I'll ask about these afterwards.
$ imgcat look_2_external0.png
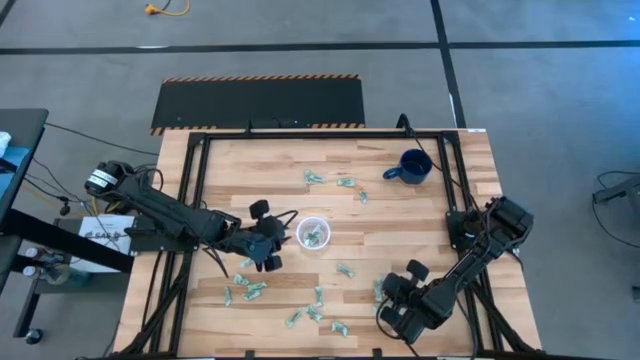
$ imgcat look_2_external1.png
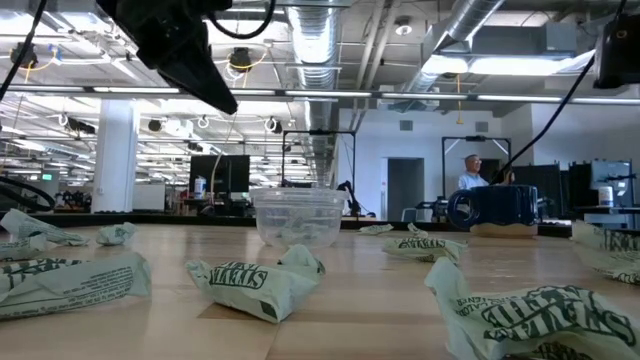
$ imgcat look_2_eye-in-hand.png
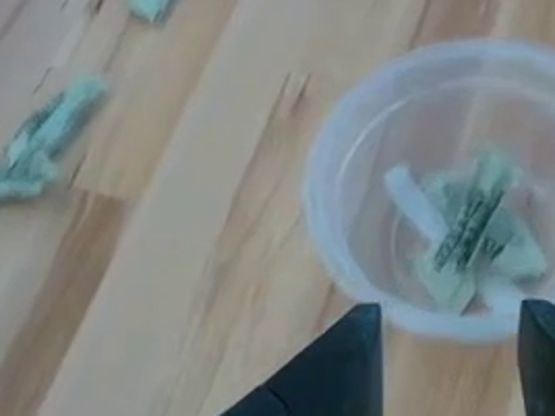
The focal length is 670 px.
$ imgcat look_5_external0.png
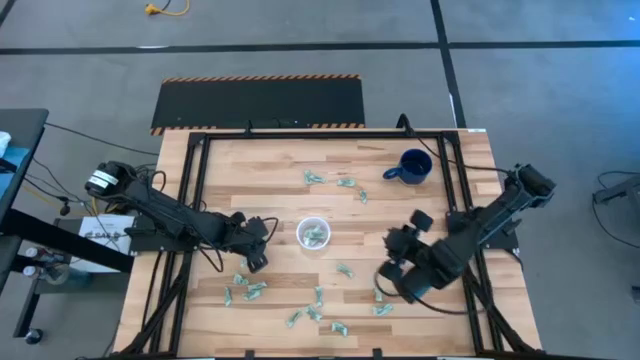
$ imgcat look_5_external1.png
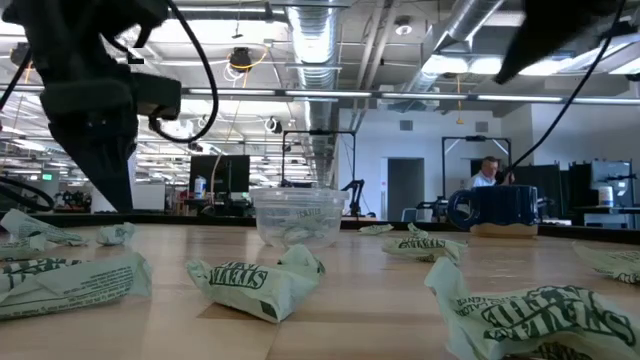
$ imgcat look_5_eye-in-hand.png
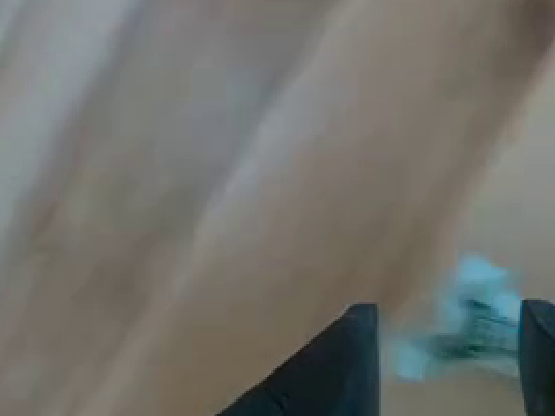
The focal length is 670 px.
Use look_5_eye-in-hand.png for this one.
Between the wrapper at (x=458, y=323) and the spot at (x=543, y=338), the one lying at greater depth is the wrapper at (x=458, y=323).
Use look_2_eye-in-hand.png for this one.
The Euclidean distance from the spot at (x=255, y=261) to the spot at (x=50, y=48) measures 18.0 centimetres.
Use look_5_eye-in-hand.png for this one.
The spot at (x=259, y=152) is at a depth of 14.0 centimetres.
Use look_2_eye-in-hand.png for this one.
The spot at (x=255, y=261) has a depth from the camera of 28.0 centimetres.
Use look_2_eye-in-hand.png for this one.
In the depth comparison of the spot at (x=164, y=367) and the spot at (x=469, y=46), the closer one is the spot at (x=469, y=46).
